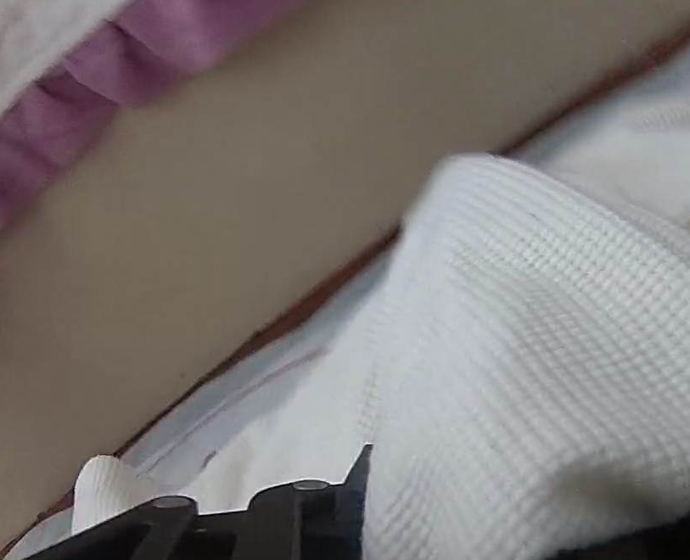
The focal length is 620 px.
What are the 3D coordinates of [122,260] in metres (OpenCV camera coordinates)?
(-0.133, -0.013, 0.358)

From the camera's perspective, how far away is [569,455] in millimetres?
79

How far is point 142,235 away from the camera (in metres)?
0.35

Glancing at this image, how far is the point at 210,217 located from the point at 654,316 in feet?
0.94

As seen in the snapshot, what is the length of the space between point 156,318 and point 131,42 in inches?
6.90

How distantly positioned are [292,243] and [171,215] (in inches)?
2.81

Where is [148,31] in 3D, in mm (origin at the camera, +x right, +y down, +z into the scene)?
(-96, -118, 274)

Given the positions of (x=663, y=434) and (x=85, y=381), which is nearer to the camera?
(x=663, y=434)

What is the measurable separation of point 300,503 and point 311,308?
0.28 meters

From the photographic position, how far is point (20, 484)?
463mm

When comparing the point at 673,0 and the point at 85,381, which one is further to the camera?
the point at 85,381

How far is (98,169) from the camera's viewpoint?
322 mm

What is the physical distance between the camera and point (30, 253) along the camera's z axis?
0.35m

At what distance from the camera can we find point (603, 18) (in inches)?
11.37

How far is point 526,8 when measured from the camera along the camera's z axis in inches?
11.28

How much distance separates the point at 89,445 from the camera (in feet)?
1.45
